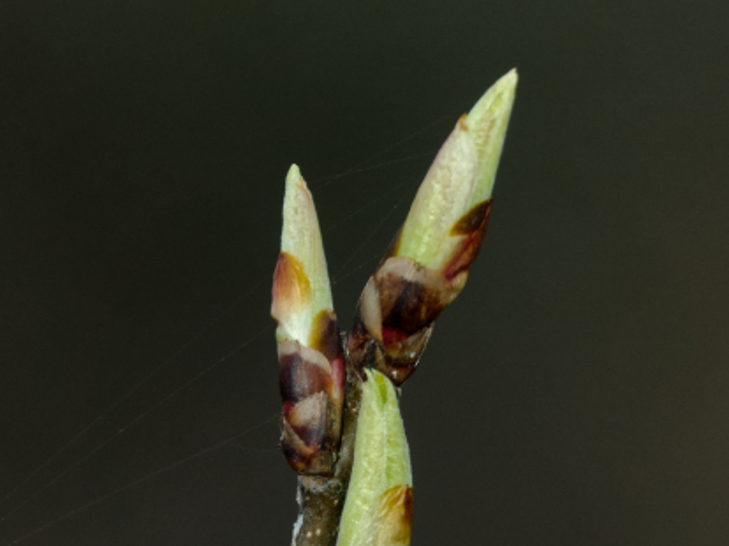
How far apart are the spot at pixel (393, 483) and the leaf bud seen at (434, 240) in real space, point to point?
About 1.0 cm, straight-line.

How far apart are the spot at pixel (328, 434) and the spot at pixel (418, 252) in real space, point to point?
About 0.9 cm, straight-line.

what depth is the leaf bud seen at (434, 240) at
It's roughly 5.9 cm from the lens.

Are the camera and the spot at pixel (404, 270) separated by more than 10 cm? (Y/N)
N.

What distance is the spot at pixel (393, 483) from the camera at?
I'd say 6.0 cm.

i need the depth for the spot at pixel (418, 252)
Roughly 6.0 cm from the viewpoint.

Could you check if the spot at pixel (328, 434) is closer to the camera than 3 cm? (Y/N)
N.

